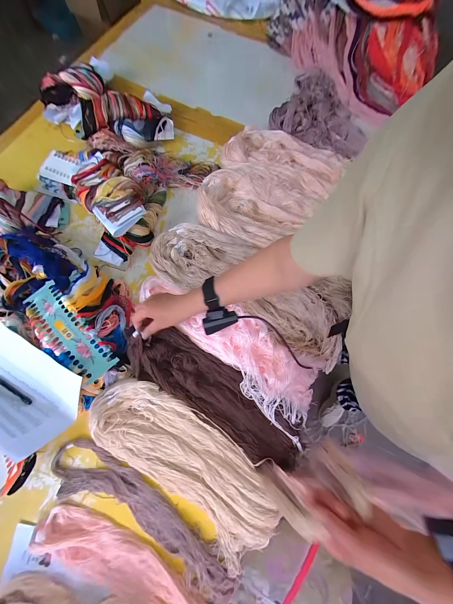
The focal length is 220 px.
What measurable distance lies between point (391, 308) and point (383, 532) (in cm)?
29.5

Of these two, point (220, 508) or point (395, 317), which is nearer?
point (395, 317)

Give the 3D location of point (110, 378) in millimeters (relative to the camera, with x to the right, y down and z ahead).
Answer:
(-263, 174, 497)

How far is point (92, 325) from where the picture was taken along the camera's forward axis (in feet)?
1.596

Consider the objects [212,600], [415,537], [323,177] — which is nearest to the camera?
[415,537]

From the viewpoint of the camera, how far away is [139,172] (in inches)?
24.44

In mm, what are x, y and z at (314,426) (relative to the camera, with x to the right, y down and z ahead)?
(449, 634, 1107)

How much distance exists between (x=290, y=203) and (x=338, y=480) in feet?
2.056

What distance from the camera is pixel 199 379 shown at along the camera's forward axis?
0.510 metres

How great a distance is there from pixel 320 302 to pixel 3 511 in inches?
32.06

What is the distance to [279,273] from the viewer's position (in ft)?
1.236

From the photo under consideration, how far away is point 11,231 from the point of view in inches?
23.29

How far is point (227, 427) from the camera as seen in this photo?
482mm

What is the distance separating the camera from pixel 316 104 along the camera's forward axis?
81.9 cm

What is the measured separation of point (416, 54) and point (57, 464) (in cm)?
167.4

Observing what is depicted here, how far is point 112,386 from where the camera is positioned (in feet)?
1.644

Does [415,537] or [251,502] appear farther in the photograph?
[251,502]

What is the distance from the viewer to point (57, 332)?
1.545 ft

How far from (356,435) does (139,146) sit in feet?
5.164

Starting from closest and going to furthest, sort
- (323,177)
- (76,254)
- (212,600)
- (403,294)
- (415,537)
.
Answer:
1. (403,294)
2. (415,537)
3. (212,600)
4. (76,254)
5. (323,177)

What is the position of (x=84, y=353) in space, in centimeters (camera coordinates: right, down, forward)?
(-30.8, 11.2, 47.1)

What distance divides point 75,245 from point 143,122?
0.462 m

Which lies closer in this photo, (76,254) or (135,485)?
(135,485)
